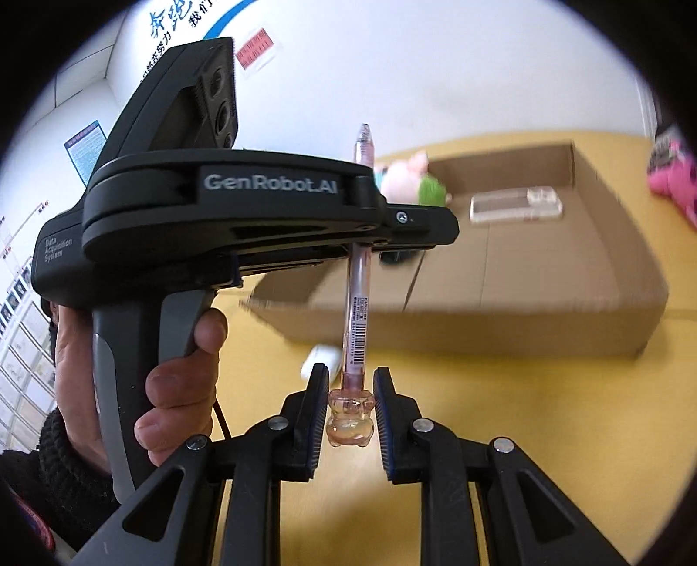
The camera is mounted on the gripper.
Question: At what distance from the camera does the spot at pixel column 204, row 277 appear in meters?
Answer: Approximately 0.089 meters

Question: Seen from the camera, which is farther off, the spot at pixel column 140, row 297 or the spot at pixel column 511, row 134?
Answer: The spot at pixel column 511, row 134

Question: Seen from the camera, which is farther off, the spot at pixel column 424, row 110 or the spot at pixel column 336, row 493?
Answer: The spot at pixel column 424, row 110

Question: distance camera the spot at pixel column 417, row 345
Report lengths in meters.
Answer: Approximately 0.238 meters

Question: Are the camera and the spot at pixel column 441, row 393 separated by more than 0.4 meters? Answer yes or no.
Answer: No

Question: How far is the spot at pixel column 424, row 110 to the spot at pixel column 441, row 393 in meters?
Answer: Approximately 0.929 meters

